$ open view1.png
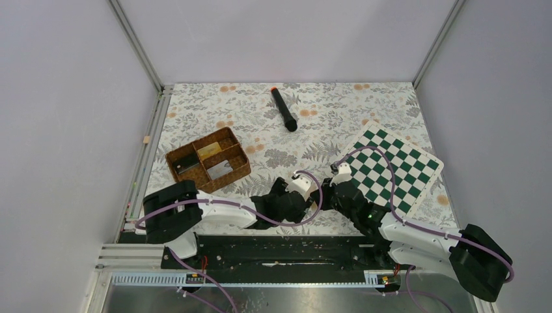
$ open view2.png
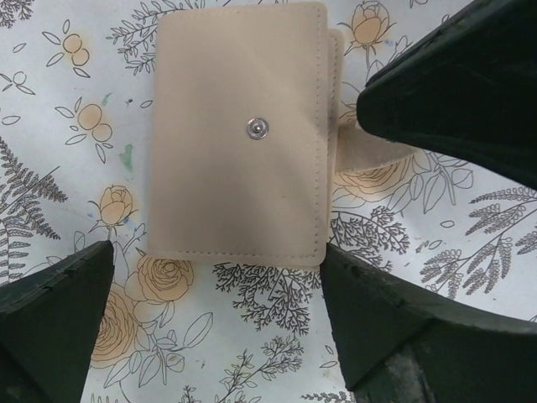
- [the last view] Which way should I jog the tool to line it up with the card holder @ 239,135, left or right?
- Right.
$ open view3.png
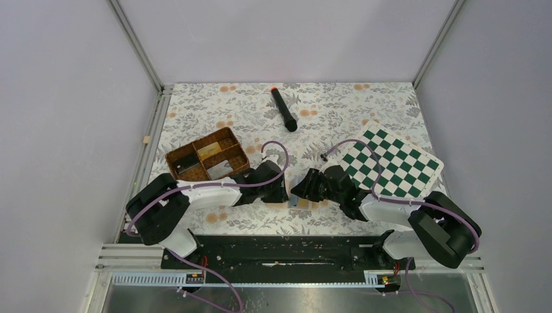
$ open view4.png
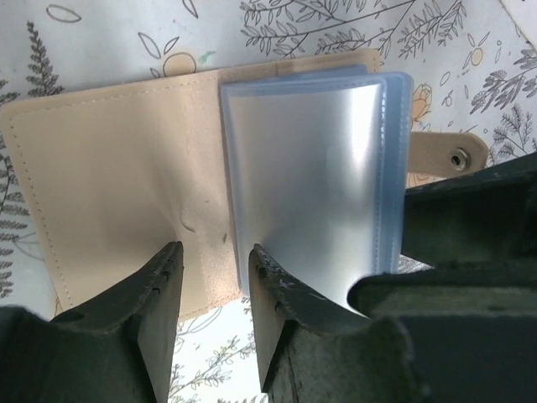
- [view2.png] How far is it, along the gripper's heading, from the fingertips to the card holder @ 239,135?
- Around 31 millimetres.
